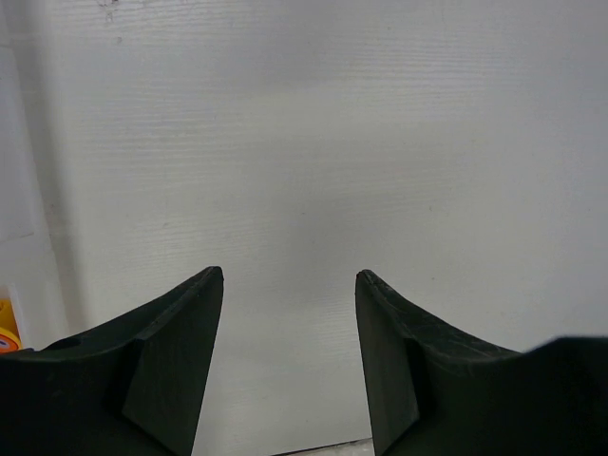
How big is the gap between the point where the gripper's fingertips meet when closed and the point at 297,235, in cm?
14.6

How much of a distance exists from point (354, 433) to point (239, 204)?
0.925ft

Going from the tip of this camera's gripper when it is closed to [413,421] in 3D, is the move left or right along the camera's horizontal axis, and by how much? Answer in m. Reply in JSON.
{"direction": "right", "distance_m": 0.028}

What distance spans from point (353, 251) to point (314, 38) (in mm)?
161

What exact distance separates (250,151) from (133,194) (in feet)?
0.288

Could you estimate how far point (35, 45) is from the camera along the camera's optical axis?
0.715ft

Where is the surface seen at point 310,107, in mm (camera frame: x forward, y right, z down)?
(258, 7, -88)

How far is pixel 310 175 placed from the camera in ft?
0.909

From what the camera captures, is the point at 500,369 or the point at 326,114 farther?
the point at 326,114

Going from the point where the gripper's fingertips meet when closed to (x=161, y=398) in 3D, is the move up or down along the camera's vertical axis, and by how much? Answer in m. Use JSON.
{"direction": "down", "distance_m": 0.021}

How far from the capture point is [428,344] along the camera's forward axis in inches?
2.94

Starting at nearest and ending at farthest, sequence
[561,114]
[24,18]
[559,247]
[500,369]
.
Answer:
[500,369]
[24,18]
[561,114]
[559,247]

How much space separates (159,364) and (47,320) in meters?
0.220

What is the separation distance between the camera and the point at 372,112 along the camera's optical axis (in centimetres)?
26.7

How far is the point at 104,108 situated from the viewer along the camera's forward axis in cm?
23.7

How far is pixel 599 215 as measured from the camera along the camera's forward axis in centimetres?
33.7

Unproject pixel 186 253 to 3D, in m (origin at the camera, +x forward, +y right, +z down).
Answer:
(0.285, -0.087, 0.015)

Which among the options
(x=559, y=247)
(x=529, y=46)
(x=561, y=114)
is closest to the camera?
(x=529, y=46)

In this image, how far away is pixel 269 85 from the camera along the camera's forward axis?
0.248 metres

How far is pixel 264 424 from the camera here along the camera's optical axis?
0.367 meters

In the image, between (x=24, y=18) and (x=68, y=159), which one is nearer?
(x=24, y=18)

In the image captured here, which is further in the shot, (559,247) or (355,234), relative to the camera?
(559,247)

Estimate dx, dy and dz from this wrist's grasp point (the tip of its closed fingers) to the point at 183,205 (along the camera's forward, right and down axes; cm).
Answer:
(12.1, -7.9, -3.8)

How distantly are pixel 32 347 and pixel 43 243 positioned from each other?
74 mm

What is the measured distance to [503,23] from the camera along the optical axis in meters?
0.257

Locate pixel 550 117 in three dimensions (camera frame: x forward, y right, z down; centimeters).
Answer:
(29.1, 19.8, -9.3)

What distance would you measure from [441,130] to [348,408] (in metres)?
0.280
